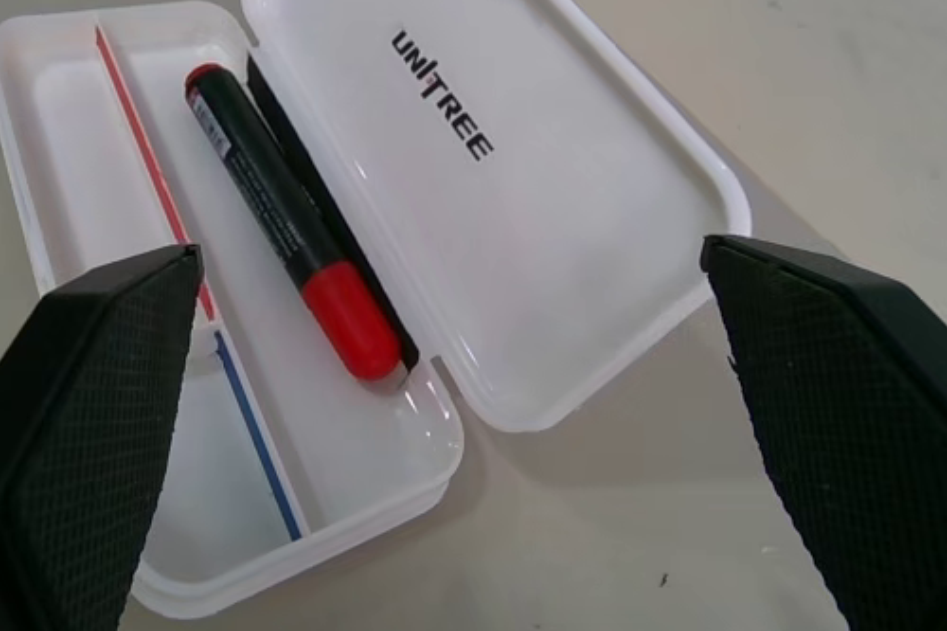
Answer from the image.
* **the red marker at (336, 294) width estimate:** 1.5 centimetres.
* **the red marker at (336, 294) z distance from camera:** 20.4 centimetres.
